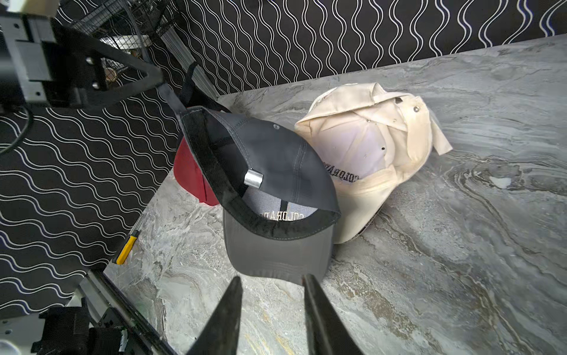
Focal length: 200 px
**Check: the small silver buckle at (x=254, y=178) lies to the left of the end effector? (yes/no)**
Yes

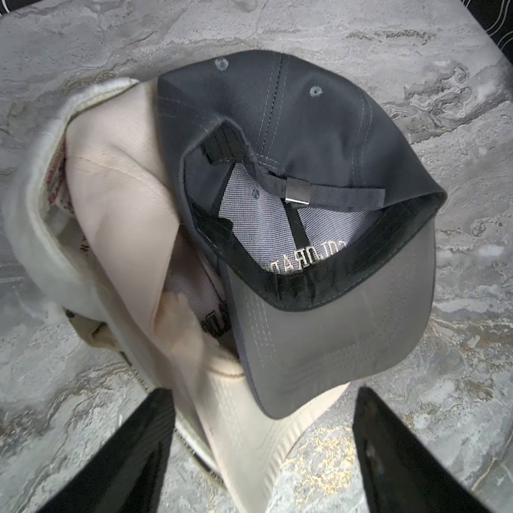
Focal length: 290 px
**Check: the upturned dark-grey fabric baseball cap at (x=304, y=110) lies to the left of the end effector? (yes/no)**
No

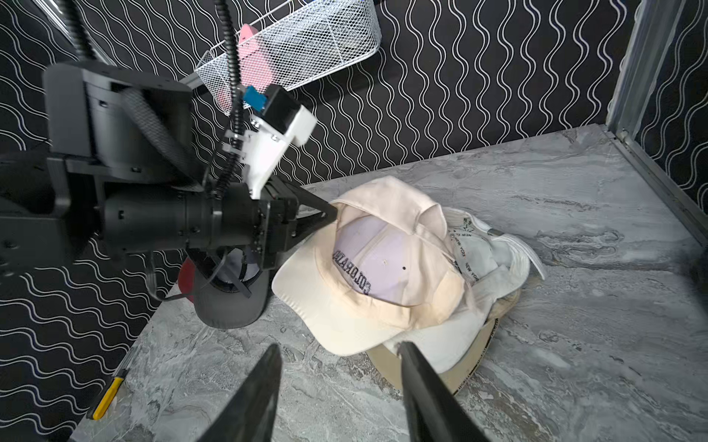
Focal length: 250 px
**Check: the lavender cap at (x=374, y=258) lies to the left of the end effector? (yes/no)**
No

